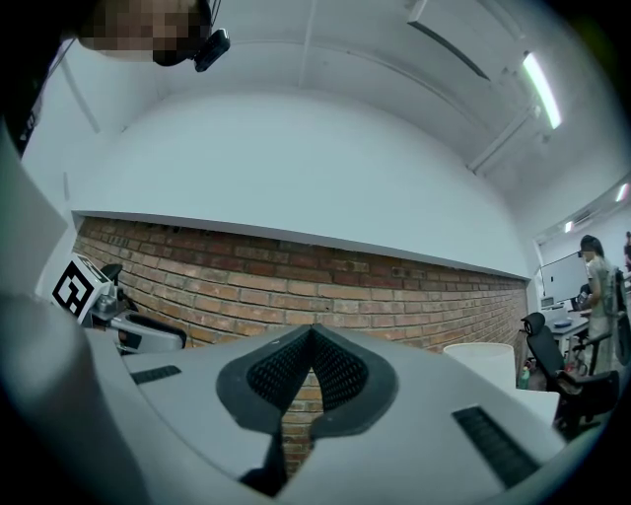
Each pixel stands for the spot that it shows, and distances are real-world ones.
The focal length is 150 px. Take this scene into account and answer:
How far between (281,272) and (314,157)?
0.551 meters

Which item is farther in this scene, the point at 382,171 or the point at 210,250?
the point at 382,171

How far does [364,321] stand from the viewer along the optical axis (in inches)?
22.69

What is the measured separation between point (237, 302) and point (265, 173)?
53.2 cm

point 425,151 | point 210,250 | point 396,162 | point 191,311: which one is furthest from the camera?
point 425,151

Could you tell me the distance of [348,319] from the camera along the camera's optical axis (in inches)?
22.42

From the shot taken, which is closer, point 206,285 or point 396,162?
point 206,285

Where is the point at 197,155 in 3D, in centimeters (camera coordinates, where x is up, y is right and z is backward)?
(47.1, -56.9, -55.8)

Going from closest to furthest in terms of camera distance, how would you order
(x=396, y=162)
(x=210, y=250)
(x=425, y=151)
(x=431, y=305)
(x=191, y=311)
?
1. (x=191, y=311)
2. (x=210, y=250)
3. (x=431, y=305)
4. (x=396, y=162)
5. (x=425, y=151)

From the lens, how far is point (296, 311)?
0.551 metres

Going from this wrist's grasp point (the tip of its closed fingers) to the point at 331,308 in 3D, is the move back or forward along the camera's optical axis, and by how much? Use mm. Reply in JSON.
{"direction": "forward", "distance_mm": 469}

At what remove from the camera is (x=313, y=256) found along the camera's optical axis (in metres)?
0.636

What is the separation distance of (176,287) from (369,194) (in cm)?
92.1

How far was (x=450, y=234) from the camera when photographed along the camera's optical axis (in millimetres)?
657

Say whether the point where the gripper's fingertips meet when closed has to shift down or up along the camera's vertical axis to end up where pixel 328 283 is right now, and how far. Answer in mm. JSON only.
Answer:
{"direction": "down", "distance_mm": 84}

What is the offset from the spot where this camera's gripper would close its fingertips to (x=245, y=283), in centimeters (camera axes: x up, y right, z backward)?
(-7.7, -25.8, -44.5)

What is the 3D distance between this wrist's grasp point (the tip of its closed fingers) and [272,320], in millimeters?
487

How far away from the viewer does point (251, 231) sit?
20.78 inches

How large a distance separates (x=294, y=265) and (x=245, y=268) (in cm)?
20.1

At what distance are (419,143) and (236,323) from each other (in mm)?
1820

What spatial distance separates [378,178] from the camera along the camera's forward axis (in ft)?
2.207

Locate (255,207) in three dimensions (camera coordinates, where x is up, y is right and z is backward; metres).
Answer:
(0.154, -0.203, -0.507)

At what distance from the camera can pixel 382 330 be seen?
572 millimetres

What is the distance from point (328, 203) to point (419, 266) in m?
0.608

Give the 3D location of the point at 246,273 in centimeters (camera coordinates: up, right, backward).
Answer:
(-9.3, -26.2, -56.6)

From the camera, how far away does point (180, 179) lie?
50.1cm

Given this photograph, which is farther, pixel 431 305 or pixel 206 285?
pixel 431 305
